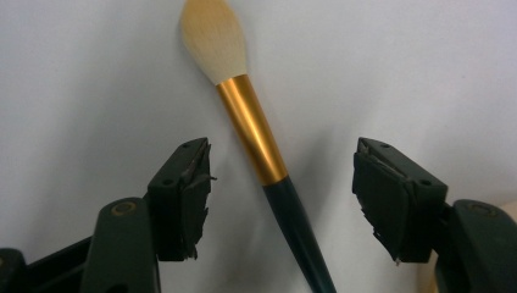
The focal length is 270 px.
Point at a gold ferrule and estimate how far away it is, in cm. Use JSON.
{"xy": [235, 90], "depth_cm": 10.6}
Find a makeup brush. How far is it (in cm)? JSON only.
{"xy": [210, 27], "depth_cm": 10.1}
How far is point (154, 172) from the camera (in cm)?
11.6
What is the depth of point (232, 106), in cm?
10.8
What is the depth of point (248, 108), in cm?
10.7
